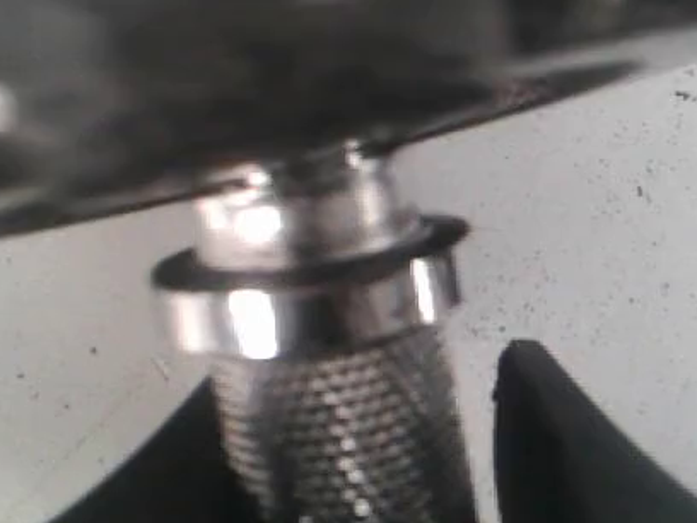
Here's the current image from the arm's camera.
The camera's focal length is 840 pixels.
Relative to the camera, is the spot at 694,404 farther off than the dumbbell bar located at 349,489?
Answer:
Yep.
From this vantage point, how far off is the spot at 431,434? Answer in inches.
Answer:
3
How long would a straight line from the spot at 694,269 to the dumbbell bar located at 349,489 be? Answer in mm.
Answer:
108
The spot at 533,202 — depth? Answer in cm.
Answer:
15
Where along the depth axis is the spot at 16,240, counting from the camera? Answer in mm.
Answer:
124
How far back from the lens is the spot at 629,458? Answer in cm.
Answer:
9
